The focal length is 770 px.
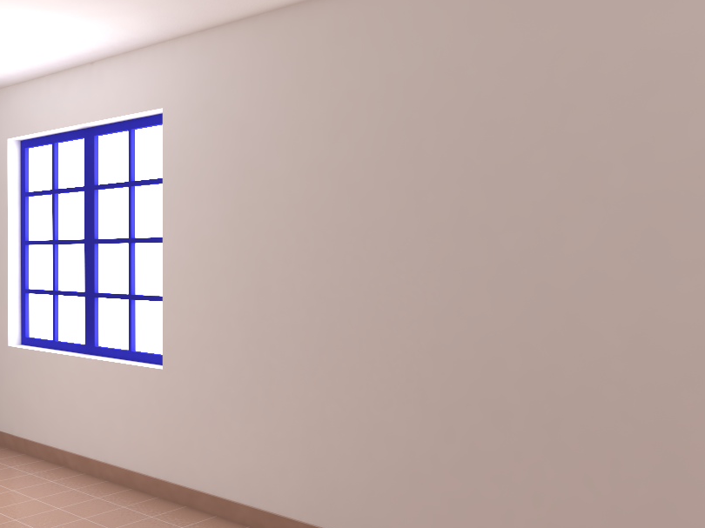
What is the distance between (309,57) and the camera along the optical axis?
3529 millimetres

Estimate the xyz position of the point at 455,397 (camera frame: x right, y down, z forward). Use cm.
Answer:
(41, 53, 305)

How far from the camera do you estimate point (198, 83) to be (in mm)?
4013

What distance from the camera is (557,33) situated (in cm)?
279

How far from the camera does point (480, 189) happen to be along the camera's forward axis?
2986mm

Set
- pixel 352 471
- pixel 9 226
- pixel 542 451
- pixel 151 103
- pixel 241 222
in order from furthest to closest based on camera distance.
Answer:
pixel 9 226, pixel 151 103, pixel 241 222, pixel 352 471, pixel 542 451

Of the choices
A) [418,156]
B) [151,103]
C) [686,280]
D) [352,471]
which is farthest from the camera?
[151,103]

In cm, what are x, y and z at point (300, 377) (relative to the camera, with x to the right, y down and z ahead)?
(-24, 52, 357)

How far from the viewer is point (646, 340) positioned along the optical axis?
8.53 ft

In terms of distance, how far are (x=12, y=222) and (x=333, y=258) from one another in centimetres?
295

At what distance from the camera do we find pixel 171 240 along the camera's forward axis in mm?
4156

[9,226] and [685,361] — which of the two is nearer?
[685,361]

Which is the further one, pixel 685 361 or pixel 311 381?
pixel 311 381

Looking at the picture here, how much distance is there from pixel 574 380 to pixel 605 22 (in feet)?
4.09

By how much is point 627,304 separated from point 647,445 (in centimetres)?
48

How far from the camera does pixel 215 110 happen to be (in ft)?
12.9

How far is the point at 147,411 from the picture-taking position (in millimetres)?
4292

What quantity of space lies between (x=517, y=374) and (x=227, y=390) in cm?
161

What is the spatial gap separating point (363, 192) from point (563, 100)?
3.08ft

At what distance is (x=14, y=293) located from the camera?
5306 millimetres

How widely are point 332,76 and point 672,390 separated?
6.27ft

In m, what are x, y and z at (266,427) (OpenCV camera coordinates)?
(-0.41, 0.79, 3.71)

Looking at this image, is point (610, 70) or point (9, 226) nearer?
point (610, 70)
